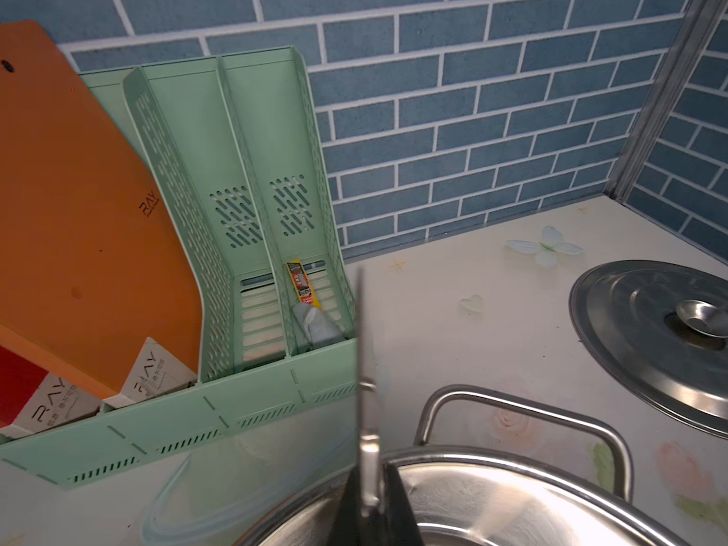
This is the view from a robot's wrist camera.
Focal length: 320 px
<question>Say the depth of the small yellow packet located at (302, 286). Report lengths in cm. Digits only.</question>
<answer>47.0</answer>
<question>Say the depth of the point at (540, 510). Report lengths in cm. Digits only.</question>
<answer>13.2</answer>
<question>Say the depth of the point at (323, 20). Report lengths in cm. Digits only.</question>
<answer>36.0</answer>
